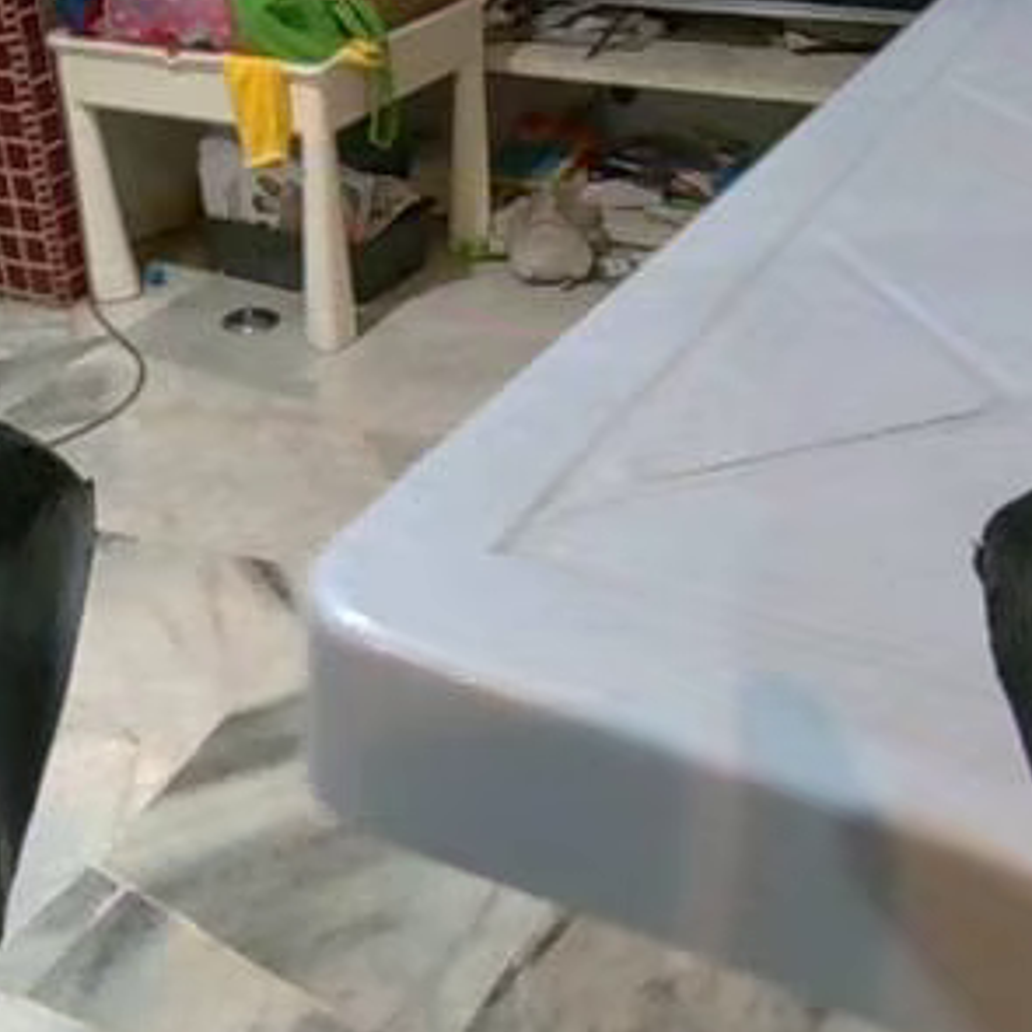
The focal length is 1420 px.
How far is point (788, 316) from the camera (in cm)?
31.4
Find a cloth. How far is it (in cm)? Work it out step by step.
Location: (253, 75)
Opposite edges: (252, 56), (273, 162)
Size in the image = √((273 − 252)² + (162 − 56)²) = 108 px
Physical size ≈ 13.0 cm
Depth = focal length × physical size ÷ size in the image = 1420 × 13.0 ÷ 108 = 170.9 cm
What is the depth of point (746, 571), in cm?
23.3
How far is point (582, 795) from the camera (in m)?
0.207
